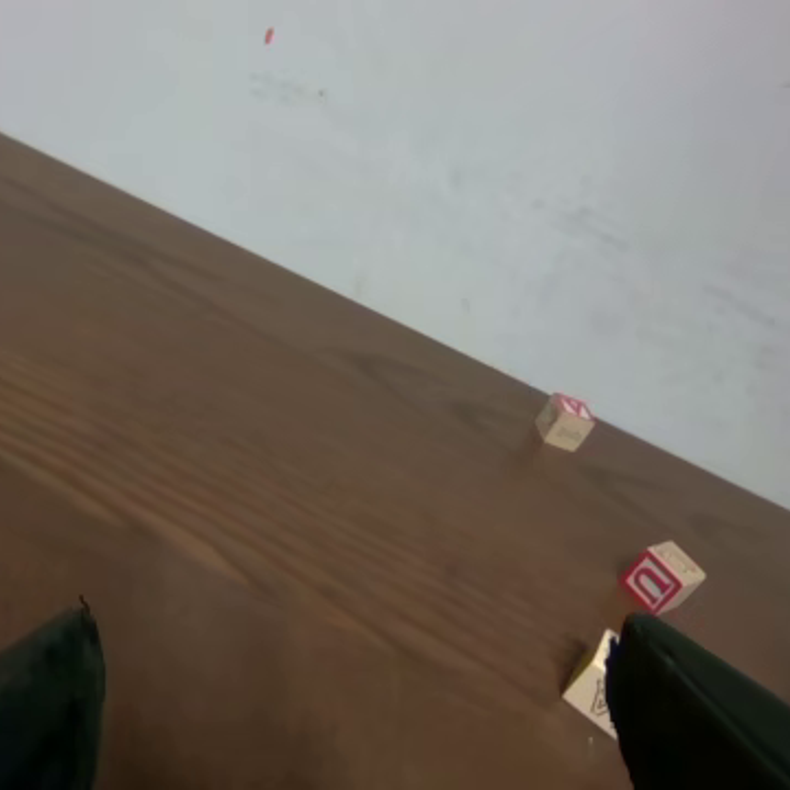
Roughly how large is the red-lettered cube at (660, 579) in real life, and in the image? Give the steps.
Physical size ~ 3.8 cm
Endpoints: (640, 600), (685, 555)
Apparent size = sqrt((685 - 640)**2 + (600 - 555)**2) = 64 px
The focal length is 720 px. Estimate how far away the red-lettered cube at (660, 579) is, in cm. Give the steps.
Depth = focal length * physical size / apparent size = 720 * 3.8 / 64 = 42.8 cm
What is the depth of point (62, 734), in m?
0.085
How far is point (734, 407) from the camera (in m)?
0.586
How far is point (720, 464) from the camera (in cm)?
61.0
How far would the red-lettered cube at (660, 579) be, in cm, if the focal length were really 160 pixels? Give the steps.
Depth = focal length * physical size / apparent size = 160 * 3.8 / 64 = 9.5 cm
